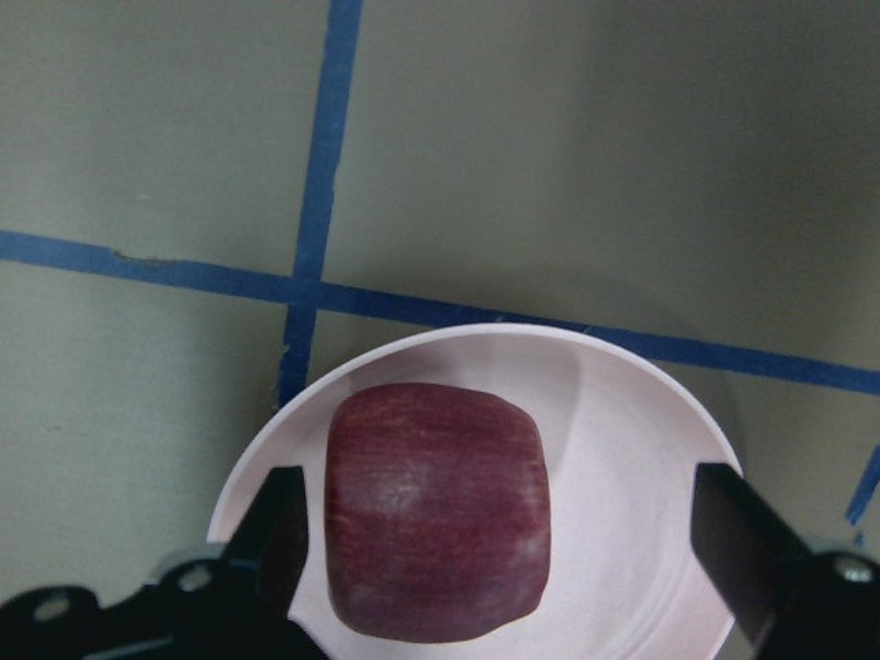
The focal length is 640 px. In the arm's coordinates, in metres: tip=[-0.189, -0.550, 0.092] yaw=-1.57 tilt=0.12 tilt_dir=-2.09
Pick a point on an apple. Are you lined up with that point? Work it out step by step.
Apple: at (437, 491)
Going straight down, the gripper lands at: (491, 464)
Gap right in the picture ≈ -0.014 m
Gap up in the picture ≈ -0.004 m
Picture right, in the arm's axes = (cos(yaw), sin(yaw)) = (cos(-1.57), sin(-1.57)) = (0.001, -1.000)
Picture up, in the arm's axes = (-sin(yaw), cos(yaw)) = (1.000, 0.001)
Move = gap right · picture right + gap up · picture up = -0.014 · (0.001, -1.000) + (-0.004) · (1.000, 0.001) = (-0.004, 0.014) m
Target = tip + move = (-0.189, -0.550) + (-0.004, 0.014) = (-0.193, -0.536) m
Distance to move = √((-0.004)² + 0.014²) = 0.015 m
Lined up (within 0.02 m)? 0.015 < 0.02, so yes
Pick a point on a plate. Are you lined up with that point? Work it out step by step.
Plate: at (630, 594)
Going straight down, the gripper lands at: (491, 464)
Gap right in the picture ≈ 0.066 m
Gap up in the picture ≈ -0.094 m
Picture right, in the arm's axes = (cos(yaw), sin(yaw)) = (cos(-1.57), sin(-1.57)) = (0.001, -1.000)
Picture up, in the arm's axes = (-sin(yaw), cos(yaw)) = (1.000, 0.001)
Move = gap right · picture right + gap up · picture up = 0.066 · (0.001, -1.000) + (-0.094) · (1.000, 0.001) = (-0.094, -0.066) m
Target = tip + move = (-0.189, -0.550) + (-0.094, -0.066) = (-0.283, -0.616) m
Distance to move = √((-0.094)² + (-0.066)²) = 0.115 m
Lined up (within 0.02 m)? 0.115 ≥ 0.02, so no
